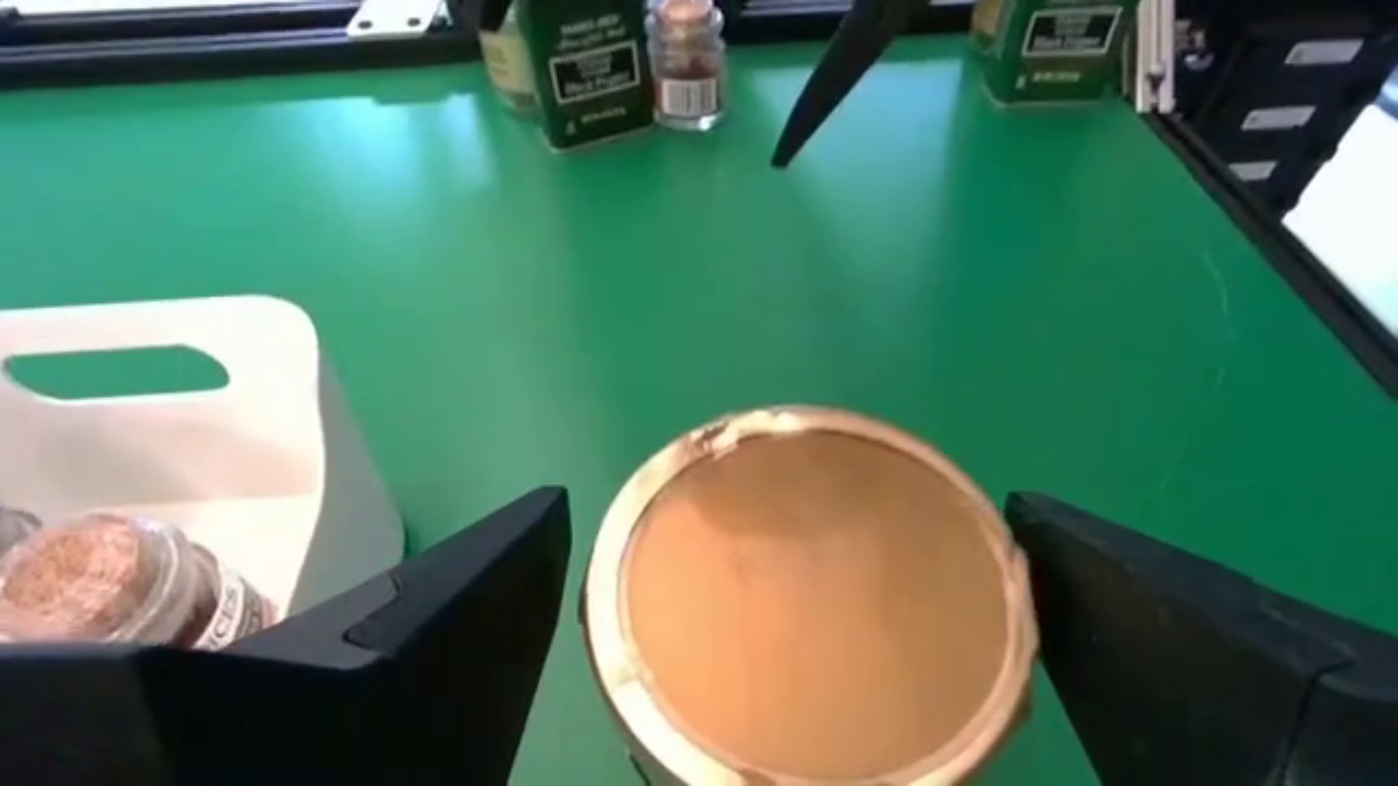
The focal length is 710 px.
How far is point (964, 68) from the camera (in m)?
0.412
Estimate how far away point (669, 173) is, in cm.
35.2
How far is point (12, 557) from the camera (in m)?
0.150
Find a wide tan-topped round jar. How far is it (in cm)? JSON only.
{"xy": [809, 608], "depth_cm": 8.8}
